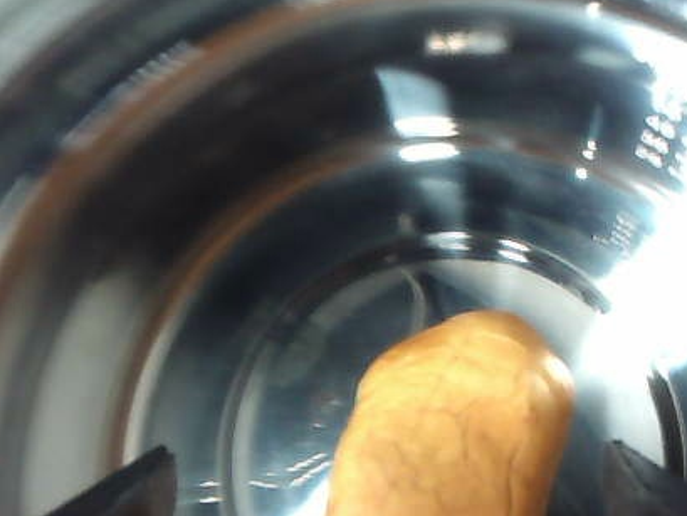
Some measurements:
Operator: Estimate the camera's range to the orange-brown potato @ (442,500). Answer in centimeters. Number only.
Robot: 15.6
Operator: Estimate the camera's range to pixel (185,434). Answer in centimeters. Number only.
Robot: 23.8
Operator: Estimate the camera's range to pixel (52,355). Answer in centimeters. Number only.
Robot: 20.7
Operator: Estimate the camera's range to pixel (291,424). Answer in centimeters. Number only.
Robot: 24.0
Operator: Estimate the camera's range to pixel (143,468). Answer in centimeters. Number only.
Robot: 11.6
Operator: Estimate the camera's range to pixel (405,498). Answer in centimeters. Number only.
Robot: 15.7
